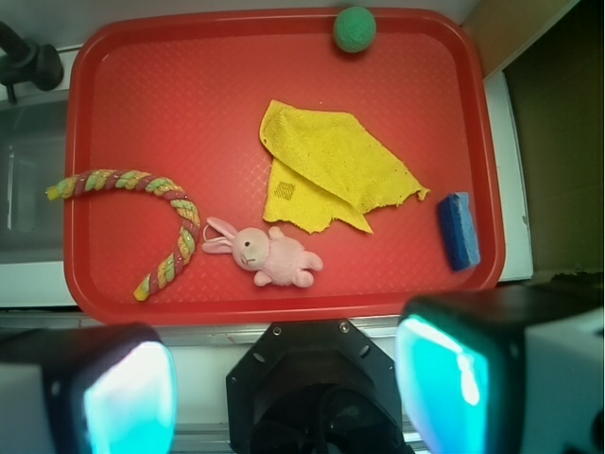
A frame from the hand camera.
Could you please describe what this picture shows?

A tray seen from above holds a twisted rope-like item, a plush rabbit, a cloth, a small ball and a rectangular block, with dark gripper parts and bright bluish lights at the bottom edge.

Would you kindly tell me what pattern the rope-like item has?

It has a twisted, spiralling pattern of multicoloured strands.

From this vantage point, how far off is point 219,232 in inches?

10.9

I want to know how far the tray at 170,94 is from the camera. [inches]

11.7

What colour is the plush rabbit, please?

Light pink

